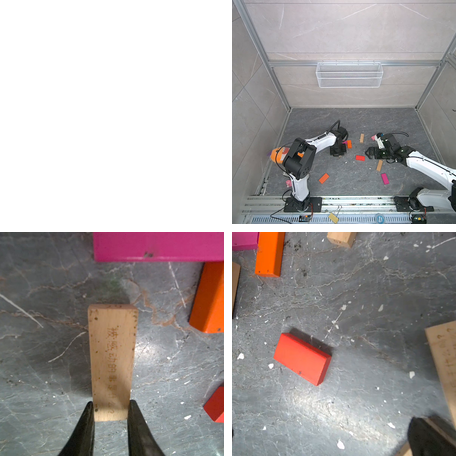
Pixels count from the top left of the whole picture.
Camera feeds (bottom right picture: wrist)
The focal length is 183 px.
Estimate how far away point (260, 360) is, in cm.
23.4
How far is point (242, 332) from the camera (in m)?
0.25
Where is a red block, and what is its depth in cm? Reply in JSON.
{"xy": [301, 358], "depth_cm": 19.2}
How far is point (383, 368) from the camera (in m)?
0.17
